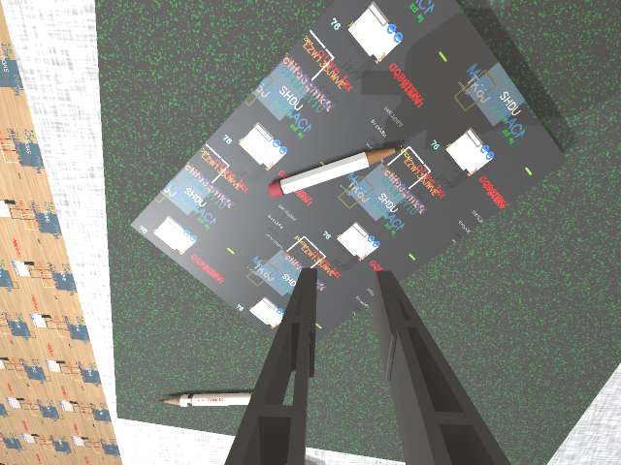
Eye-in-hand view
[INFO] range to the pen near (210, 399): 13.5 inches
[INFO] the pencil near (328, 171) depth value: 9.2 inches
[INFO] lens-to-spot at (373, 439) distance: 14.6 inches
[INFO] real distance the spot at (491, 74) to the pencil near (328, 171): 4.2 inches
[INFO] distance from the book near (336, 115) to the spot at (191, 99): 3.6 inches
